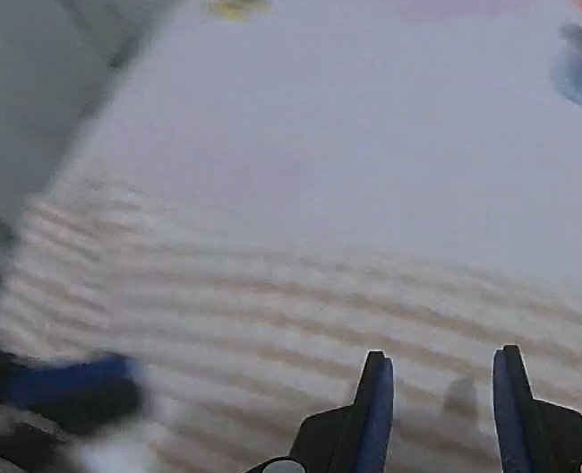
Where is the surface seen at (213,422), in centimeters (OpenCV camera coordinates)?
(-2.7, 5.8, 17.0)

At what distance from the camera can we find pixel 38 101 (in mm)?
1279

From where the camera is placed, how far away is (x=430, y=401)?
0.463 feet

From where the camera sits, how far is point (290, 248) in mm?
196

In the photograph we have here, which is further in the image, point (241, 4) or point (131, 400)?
point (241, 4)

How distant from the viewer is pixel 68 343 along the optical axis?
226 millimetres

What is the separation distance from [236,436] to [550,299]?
4.02 inches

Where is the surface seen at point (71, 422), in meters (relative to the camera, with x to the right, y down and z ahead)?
(-0.089, 0.069, 0.196)

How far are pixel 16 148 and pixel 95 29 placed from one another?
381 mm

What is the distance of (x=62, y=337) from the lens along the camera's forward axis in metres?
0.229

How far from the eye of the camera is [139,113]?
0.350 metres

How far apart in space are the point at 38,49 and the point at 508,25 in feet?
4.295

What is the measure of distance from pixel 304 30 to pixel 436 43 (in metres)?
0.091

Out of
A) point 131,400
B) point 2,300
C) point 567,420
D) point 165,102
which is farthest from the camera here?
point 165,102

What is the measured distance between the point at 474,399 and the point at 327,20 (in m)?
0.251

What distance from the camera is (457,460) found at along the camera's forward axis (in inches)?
5.10

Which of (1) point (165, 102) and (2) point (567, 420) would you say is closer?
(2) point (567, 420)

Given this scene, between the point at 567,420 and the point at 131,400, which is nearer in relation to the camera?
the point at 567,420

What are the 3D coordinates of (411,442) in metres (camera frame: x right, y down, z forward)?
(0.030, 0.055, 0.138)

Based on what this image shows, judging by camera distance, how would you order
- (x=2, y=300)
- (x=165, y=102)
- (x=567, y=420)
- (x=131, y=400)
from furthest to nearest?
(x=165, y=102)
(x=2, y=300)
(x=131, y=400)
(x=567, y=420)

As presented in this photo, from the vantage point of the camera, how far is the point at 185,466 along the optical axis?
0.167 meters

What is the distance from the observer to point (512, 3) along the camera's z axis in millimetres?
258

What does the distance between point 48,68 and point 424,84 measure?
1.300 metres
